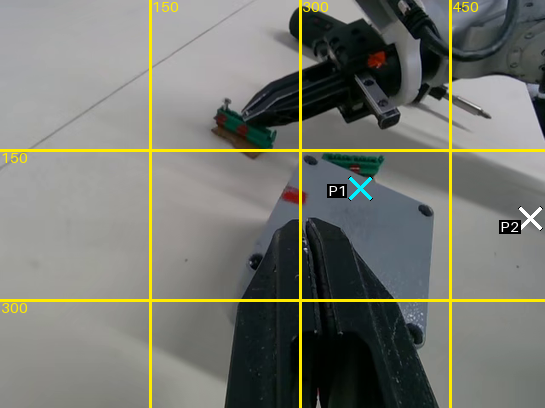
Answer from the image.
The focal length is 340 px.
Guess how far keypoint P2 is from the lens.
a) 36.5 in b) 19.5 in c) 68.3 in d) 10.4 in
d

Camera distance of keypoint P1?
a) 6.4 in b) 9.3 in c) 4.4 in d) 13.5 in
a

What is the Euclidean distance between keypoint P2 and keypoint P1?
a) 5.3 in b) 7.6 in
b

